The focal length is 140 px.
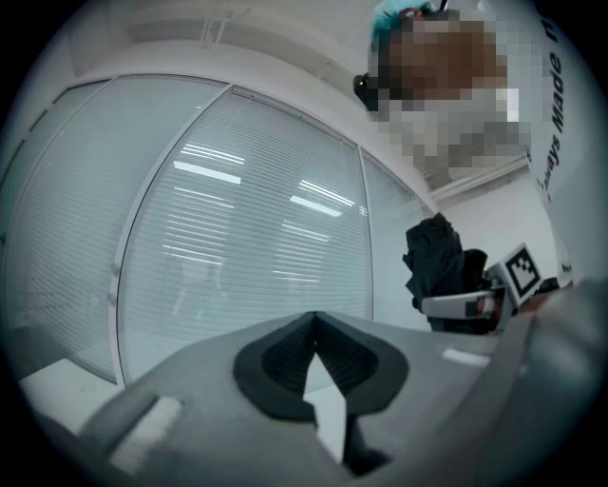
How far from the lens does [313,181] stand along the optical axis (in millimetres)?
876

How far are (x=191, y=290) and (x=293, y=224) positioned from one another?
1.772 feet

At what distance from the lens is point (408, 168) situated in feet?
6.70

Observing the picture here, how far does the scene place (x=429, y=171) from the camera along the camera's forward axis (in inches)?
96.66

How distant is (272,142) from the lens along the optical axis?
796 mm

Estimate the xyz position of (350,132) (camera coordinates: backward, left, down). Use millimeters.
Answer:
(-1316, -492, -1208)

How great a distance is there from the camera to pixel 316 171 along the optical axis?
0.91 m

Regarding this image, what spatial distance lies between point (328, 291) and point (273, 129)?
3.601ft

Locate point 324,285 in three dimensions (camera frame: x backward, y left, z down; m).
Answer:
(-0.734, -0.101, 0.230)

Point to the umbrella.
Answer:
(436, 262)

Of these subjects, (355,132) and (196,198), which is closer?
(196,198)

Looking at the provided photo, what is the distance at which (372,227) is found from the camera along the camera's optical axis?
3.472 feet

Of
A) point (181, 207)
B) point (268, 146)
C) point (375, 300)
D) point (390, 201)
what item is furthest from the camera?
point (390, 201)

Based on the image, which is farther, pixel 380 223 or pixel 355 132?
pixel 355 132

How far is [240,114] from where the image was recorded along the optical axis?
0.73 m

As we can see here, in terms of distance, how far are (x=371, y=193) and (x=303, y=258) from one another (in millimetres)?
920

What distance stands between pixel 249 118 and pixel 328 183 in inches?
28.07

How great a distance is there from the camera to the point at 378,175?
1352 millimetres
